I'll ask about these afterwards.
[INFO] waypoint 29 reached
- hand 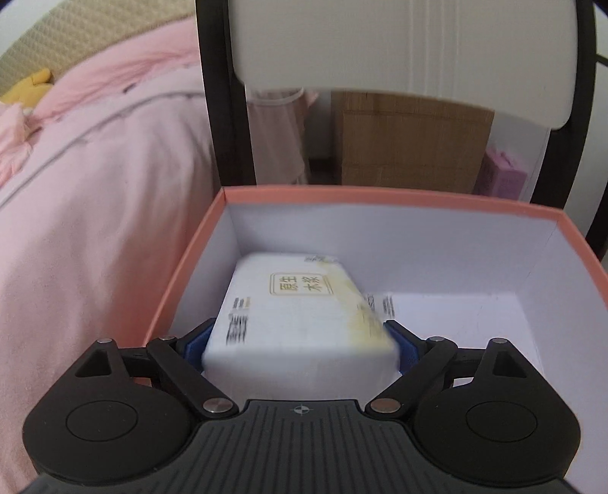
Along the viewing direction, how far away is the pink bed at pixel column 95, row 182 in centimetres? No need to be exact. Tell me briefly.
14 centimetres or so.
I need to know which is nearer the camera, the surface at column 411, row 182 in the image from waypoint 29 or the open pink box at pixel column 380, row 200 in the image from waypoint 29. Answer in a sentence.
It's the open pink box at pixel column 380, row 200 in the image from waypoint 29.
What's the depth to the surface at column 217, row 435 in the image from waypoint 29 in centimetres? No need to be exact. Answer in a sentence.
I'd estimate 5 centimetres.
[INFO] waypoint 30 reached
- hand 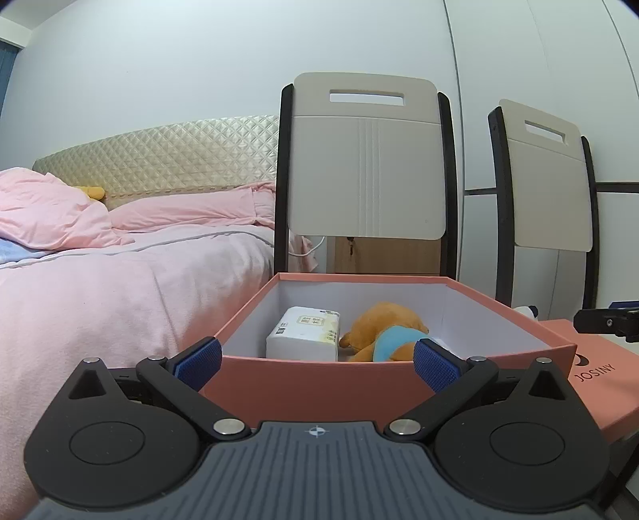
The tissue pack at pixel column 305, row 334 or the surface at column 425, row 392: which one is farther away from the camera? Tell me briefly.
Farther: the tissue pack at pixel column 305, row 334
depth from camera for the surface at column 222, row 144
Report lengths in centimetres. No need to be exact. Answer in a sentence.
The camera is 121 centimetres from the surface at column 222, row 144.
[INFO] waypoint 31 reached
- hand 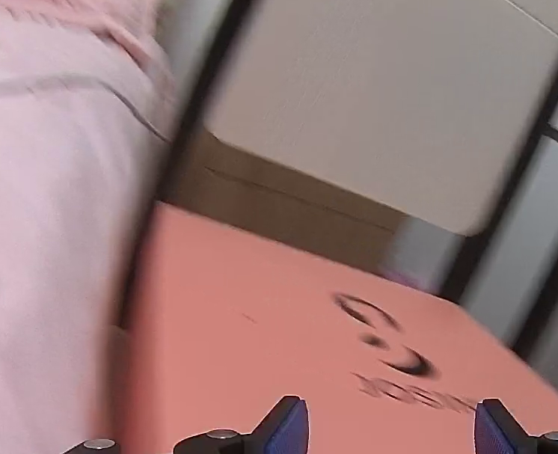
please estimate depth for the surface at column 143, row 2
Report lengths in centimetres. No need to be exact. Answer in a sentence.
The depth is 86 centimetres.
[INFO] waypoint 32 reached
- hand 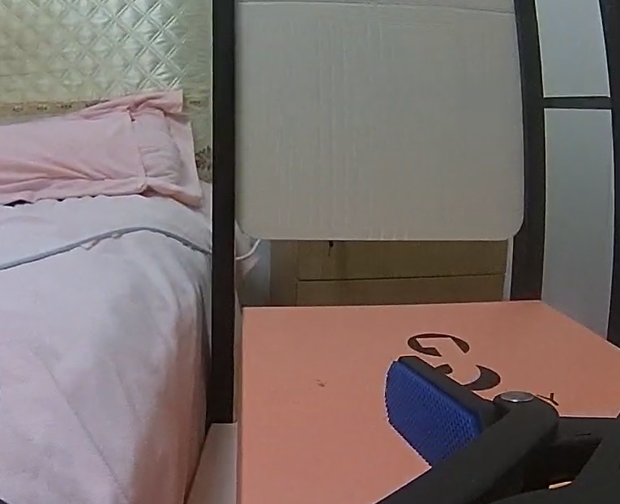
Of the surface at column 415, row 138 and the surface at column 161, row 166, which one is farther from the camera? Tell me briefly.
The surface at column 161, row 166.
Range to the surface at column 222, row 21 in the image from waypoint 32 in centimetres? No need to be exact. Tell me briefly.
Looks like 55 centimetres.
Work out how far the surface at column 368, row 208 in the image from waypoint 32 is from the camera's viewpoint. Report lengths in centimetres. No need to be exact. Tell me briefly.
Looks like 58 centimetres.
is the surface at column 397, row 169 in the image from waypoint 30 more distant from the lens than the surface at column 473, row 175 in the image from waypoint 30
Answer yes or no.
No.
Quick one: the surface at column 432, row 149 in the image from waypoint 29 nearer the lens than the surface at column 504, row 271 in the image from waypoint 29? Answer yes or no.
No.
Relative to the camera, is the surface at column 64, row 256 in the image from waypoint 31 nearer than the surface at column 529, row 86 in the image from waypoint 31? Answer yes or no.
Yes.
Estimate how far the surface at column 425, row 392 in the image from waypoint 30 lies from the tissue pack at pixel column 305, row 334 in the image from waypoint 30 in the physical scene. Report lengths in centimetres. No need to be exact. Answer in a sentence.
My estimate is 21 centimetres.
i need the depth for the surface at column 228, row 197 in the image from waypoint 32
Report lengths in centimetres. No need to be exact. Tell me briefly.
Approximately 57 centimetres.
